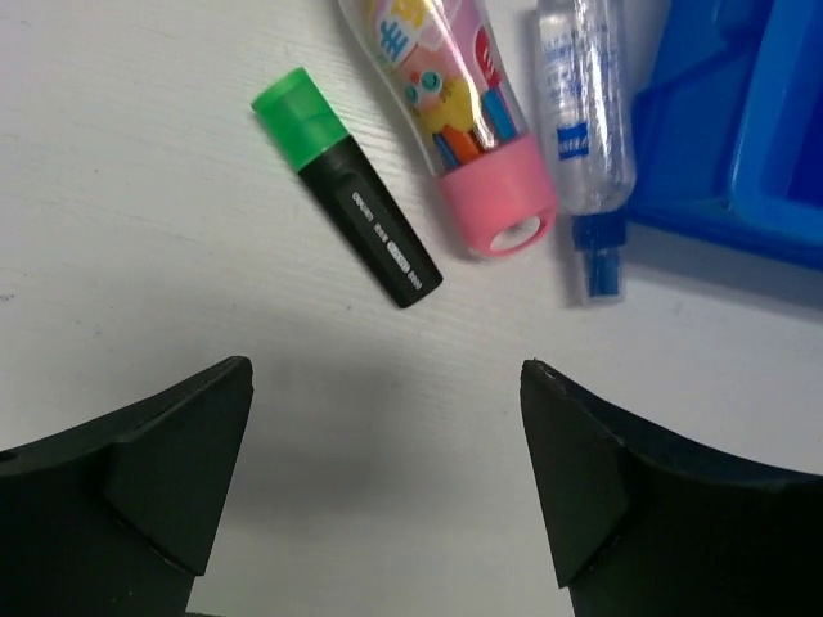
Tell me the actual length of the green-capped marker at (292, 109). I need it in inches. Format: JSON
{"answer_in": 4.1}
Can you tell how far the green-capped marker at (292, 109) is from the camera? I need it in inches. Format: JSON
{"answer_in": 7.8}
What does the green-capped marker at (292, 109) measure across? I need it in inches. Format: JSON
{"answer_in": 1.0}
